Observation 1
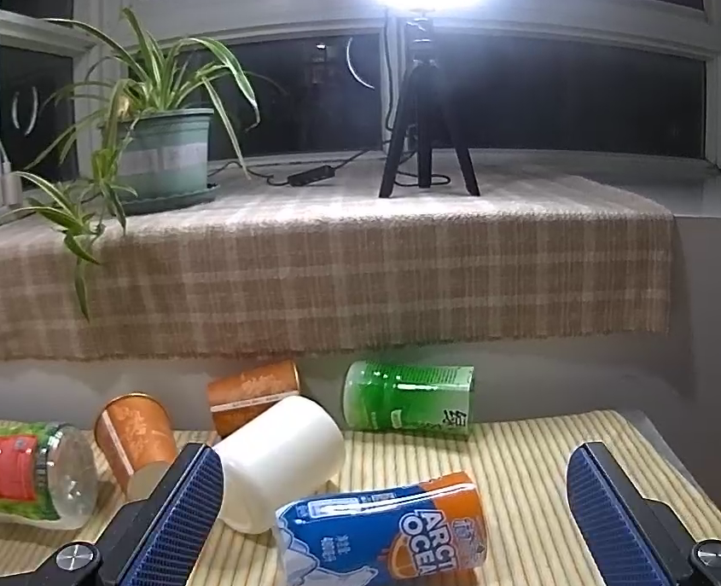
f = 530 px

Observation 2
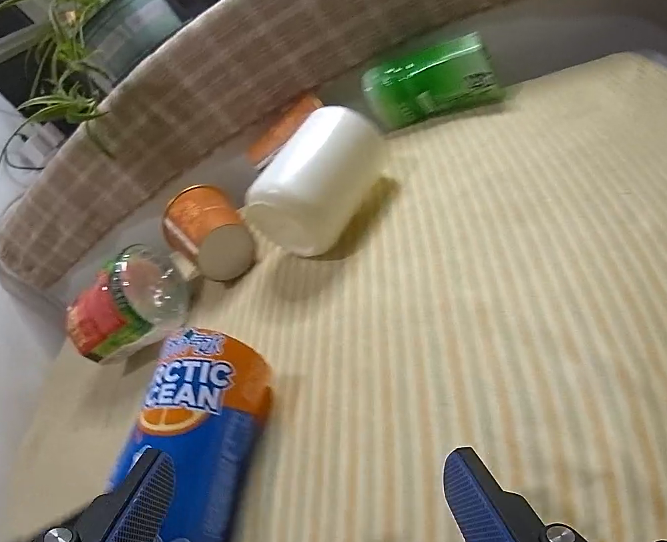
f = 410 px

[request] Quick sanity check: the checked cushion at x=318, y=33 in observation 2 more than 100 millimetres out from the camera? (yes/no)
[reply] yes
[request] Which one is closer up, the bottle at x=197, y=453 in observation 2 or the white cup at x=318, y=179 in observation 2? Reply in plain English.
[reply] From the camera's viewpoint, the closer of the bottle at x=197, y=453 in observation 2 and the white cup at x=318, y=179 in observation 2 is the bottle.
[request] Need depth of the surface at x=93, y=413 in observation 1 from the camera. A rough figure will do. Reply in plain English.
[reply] The range from the camera to the surface at x=93, y=413 in observation 1 is 515 millimetres.
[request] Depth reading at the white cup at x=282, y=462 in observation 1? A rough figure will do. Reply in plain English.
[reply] The white cup at x=282, y=462 in observation 1 appears at a camera distance of 338 millimetres.
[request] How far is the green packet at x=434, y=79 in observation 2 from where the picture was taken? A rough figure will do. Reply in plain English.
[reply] The green packet at x=434, y=79 in observation 2 is at a depth of 309 millimetres.
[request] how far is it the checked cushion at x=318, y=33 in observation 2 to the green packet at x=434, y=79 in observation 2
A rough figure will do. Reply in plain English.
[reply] The actual distance between the checked cushion at x=318, y=33 in observation 2 and the green packet at x=434, y=79 in observation 2 is close to 116 millimetres.
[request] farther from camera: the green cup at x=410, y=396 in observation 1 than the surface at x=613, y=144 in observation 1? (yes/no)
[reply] no
